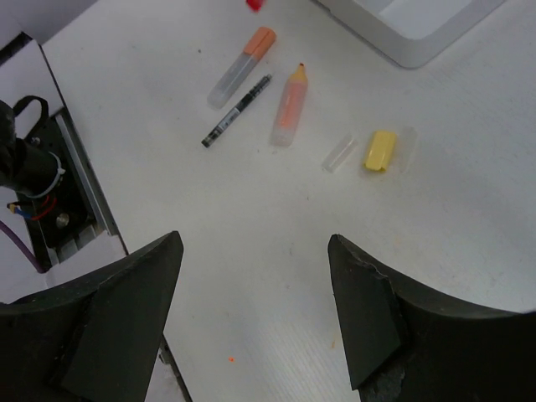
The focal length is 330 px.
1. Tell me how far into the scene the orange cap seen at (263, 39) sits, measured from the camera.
39.7 centimetres
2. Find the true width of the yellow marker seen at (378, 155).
2.3 centimetres
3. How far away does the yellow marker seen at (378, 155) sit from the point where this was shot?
31.0 centimetres
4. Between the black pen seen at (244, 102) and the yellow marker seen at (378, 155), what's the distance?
17.0 centimetres
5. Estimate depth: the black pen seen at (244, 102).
38.7 centimetres
